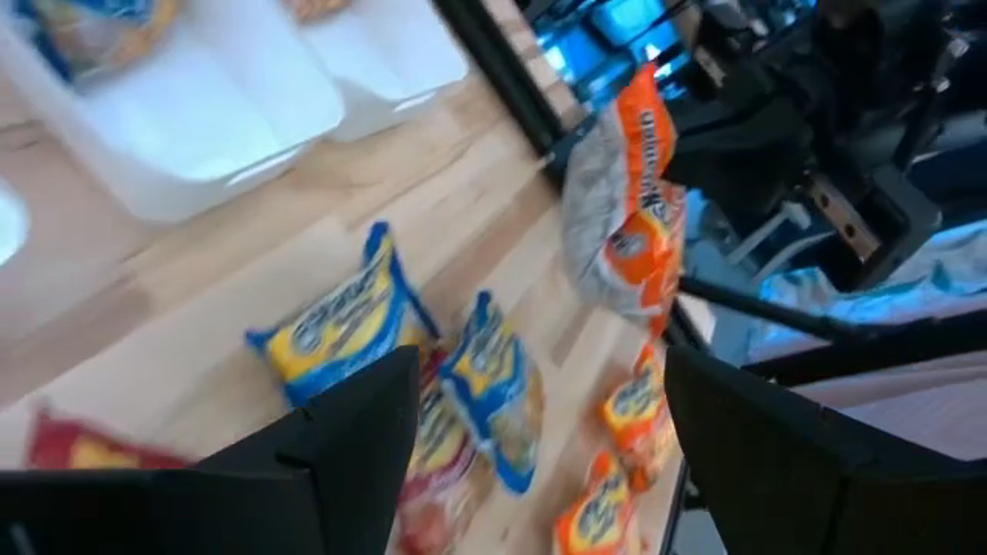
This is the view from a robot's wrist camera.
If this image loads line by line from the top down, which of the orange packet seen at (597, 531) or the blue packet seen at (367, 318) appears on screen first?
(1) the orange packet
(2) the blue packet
2
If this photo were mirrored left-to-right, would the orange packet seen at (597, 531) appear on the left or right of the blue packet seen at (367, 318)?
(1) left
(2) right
1
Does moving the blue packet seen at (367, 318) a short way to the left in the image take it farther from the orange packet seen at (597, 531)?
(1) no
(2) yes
2
